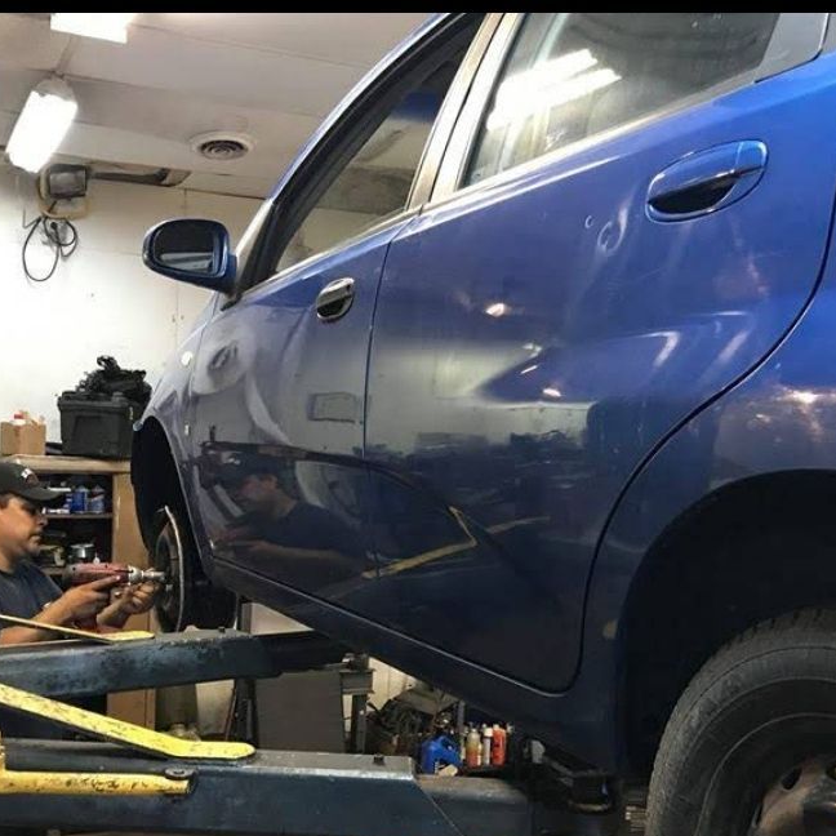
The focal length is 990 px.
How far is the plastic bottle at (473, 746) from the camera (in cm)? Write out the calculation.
Edge pixels: (473, 728), (471, 769)
Actual span ≈ 21.4 cm
Apparent span = √((473 − 471)² + (769 − 728)²) = 41 px
Depth = focal length × actual span / apparent span = 990 × 21.4 / 41 = 516.7 cm
